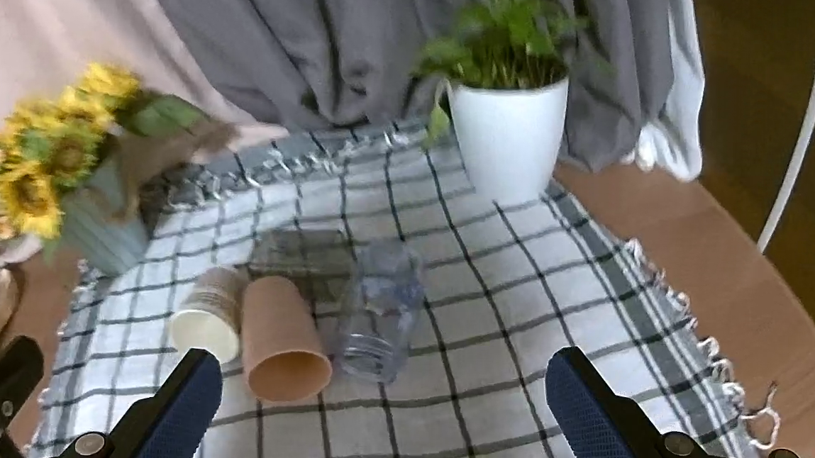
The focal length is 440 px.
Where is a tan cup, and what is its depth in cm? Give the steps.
Pixel: (299, 373)
Edge pixels: (253, 282), (299, 401)
Apparent size = sqrt((299 - 253)^2 + (401 - 282)^2) = 128 px
Real size ≈ 11.9 cm
Depth = focal length * real size / apparent size = 440 * 11.9 / 128 = 40.9 cm
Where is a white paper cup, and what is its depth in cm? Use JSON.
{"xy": [208, 319], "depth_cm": 37.9}
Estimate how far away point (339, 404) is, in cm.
36.0
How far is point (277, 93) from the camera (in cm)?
58.8
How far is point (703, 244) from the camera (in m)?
0.410
